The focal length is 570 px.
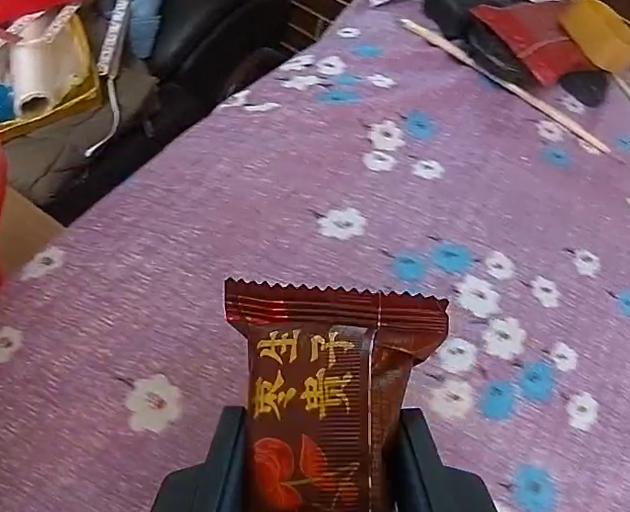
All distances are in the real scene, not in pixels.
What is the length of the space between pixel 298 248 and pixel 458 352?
9.3 centimetres

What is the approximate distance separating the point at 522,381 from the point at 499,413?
0.079 feet

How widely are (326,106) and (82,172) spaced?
0.477 meters

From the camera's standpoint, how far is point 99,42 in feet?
2.467

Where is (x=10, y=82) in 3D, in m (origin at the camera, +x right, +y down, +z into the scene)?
(-0.417, -0.242, 0.668)

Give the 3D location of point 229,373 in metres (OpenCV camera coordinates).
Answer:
(-0.036, 0.049, 0.232)

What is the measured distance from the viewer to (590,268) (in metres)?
0.313

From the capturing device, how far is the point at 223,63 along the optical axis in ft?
3.137

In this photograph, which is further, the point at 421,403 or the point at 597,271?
the point at 597,271

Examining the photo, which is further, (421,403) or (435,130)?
(435,130)

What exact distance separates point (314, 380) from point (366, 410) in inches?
0.47

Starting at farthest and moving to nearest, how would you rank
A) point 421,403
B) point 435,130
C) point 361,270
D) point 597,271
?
point 435,130
point 597,271
point 361,270
point 421,403

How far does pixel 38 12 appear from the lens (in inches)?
27.58

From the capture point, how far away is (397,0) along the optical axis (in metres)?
0.472

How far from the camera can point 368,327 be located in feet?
0.371

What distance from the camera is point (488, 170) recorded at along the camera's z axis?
349 mm

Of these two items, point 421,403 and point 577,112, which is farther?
point 577,112

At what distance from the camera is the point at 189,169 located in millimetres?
295

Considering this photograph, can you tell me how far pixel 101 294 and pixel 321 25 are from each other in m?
0.924

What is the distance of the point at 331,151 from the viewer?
324 millimetres

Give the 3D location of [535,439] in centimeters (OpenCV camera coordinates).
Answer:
(10.3, 8.5, 23.8)

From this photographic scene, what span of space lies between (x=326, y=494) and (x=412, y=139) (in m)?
0.291

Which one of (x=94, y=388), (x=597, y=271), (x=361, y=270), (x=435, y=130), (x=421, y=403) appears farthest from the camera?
(x=435, y=130)
